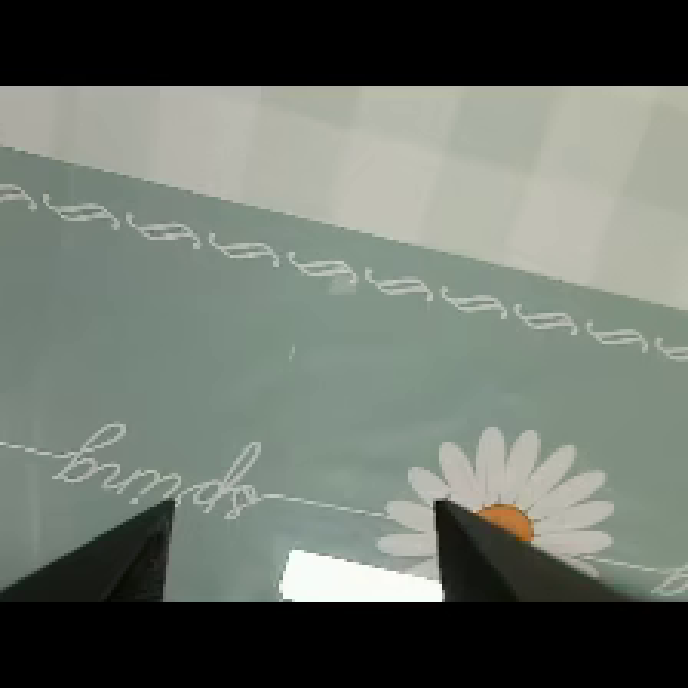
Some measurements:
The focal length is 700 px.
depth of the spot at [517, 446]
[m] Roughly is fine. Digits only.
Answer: 0.35
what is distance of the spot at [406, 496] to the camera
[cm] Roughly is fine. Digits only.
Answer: 36
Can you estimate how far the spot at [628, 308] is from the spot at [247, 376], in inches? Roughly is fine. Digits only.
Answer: 7
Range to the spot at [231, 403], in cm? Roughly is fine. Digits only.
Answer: 34
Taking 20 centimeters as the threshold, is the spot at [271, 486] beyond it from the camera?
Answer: yes
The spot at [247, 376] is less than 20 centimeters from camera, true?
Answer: no
